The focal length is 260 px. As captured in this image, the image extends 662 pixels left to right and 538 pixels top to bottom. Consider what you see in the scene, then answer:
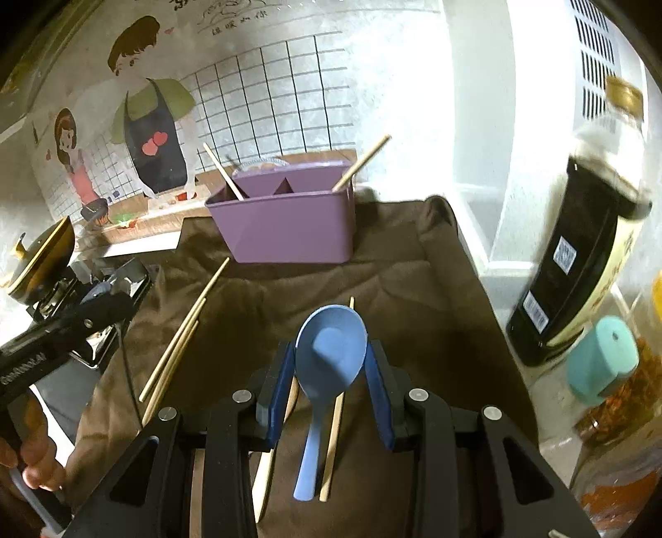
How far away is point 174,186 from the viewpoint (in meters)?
0.439

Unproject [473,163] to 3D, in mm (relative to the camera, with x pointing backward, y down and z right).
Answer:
(-249, -141, 173)

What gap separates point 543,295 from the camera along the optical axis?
0.160m

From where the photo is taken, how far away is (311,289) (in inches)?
11.79

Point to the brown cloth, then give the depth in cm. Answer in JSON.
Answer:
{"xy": [413, 282], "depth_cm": 27.8}

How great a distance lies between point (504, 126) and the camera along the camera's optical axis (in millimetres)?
150

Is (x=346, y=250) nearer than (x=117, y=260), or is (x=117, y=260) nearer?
(x=346, y=250)

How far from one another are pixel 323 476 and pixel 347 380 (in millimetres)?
110

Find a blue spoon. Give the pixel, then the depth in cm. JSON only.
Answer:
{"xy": [331, 351], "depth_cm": 11.8}

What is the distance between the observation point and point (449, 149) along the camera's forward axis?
0.321m

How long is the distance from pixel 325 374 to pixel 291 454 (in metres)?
0.114

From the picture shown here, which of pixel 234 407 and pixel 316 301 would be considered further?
pixel 316 301

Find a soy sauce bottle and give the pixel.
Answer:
(579, 248)

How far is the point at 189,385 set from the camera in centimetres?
22.7

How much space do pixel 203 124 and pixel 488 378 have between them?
0.522 m

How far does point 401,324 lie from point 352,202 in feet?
0.563

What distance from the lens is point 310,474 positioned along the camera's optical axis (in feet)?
0.323

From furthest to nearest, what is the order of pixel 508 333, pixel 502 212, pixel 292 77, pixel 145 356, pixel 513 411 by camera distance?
pixel 292 77
pixel 145 356
pixel 508 333
pixel 502 212
pixel 513 411

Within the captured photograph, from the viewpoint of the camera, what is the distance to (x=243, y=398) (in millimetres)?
76

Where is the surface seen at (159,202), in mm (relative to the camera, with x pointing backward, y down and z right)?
(-471, -179, -392)

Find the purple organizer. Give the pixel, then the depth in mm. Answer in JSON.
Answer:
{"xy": [289, 219], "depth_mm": 288}
